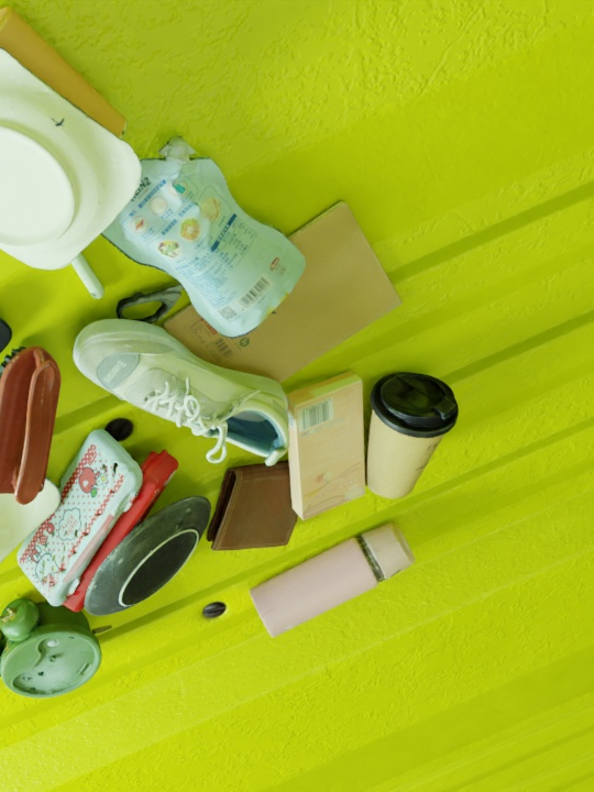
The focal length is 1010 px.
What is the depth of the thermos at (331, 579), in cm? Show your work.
Opposite edges: (258, 615), (406, 541)
True span across the line of sight ≈ 20.2 cm
Span in pixels = √((406 - 258)² + (615 - 541)²) = 165 px
Depth = focal length × true span / span in pixels = 1010 × 20.2 / 165 = 123.6 cm
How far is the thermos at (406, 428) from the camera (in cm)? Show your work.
Opposite edges: (401, 371), (401, 498)
True span across the line of sight ≈ 13.8 cm
Span in pixels = 498 - 371 = 127 px
Depth = focal length × true span / span in pixels = 1010 × 13.8 / 127 = 109.7 cm
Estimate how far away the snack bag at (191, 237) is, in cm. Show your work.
Opposite edges: (141, 162), (294, 289)
True span across the line of sight ≈ 17.5 cm
Span in pixels = √((294 - 141)² + (289 - 162)²) = 199 px
Depth = focal length × true span / span in pixels = 1010 × 17.5 / 199 = 88.8 cm
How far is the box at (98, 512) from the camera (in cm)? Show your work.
Opposite edges: (156, 452), (50, 605)
True span across the line of sight ≈ 19.6 cm
Span in pixels = √((156 - 50)² + (605 - 452)²) = 186 px
Depth = focal length × true span / span in pixels = 1010 × 19.6 / 186 = 106.4 cm
